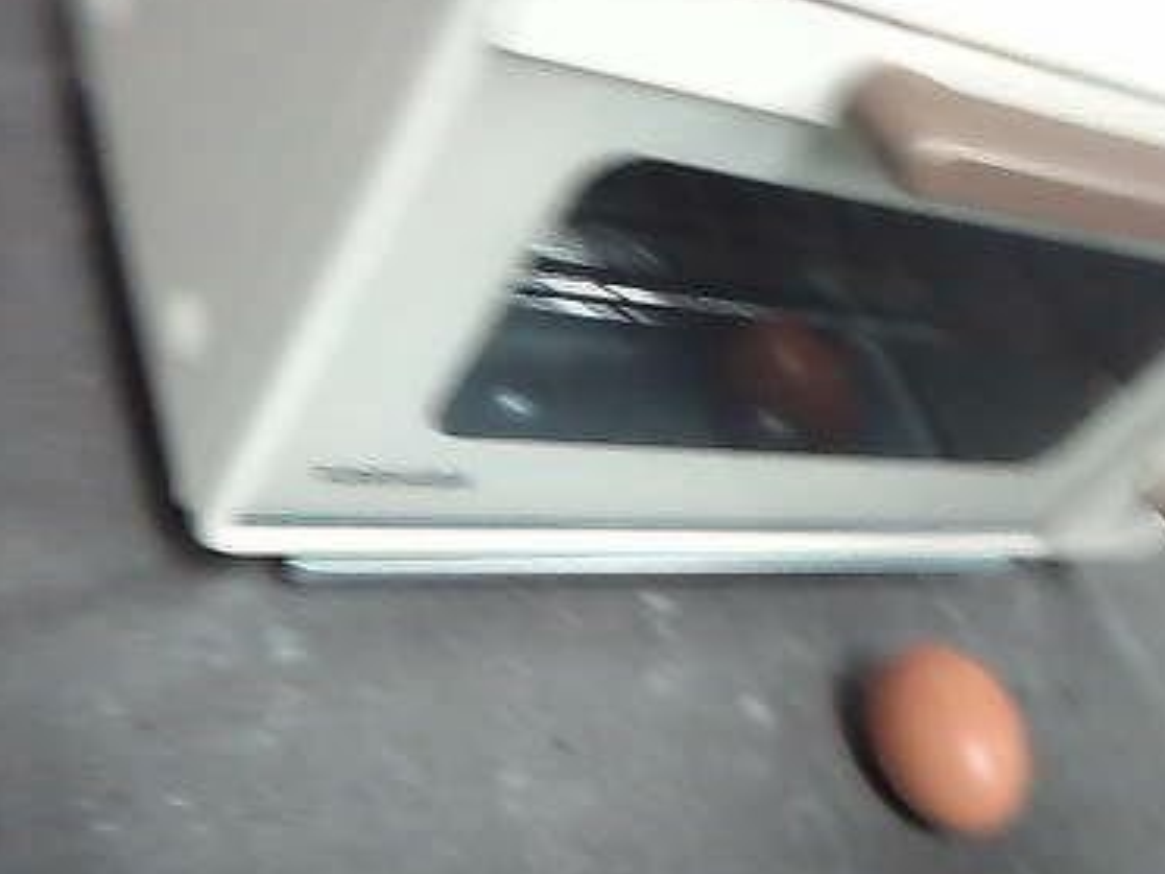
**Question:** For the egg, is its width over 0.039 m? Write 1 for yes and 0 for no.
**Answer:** 1

